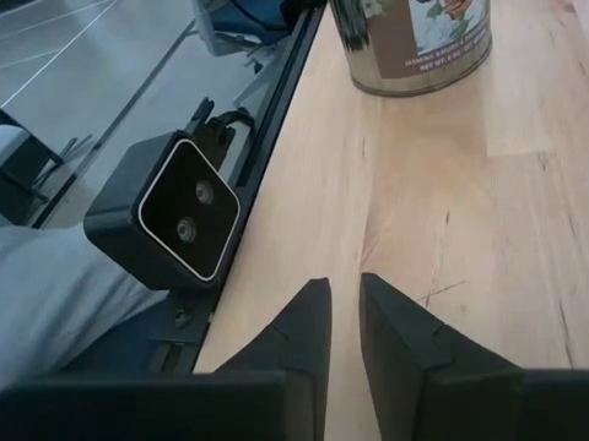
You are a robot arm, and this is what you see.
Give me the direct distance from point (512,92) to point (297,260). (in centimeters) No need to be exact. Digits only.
12
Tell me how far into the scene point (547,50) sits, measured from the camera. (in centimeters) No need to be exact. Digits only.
19
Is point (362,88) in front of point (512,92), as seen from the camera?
no
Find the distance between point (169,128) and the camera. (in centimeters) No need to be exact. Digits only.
192
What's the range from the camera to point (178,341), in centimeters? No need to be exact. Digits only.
16
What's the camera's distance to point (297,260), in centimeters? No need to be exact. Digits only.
16
